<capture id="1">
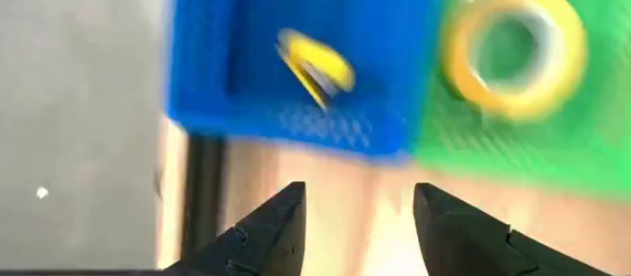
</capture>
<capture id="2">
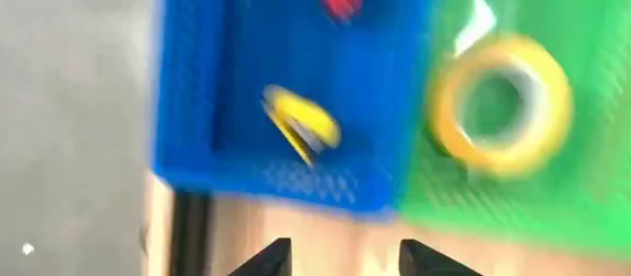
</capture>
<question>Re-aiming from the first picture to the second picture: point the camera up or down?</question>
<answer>Up</answer>
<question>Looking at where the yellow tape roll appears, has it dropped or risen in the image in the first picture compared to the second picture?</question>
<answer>Risen</answer>
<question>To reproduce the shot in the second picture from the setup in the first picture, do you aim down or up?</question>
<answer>Up</answer>
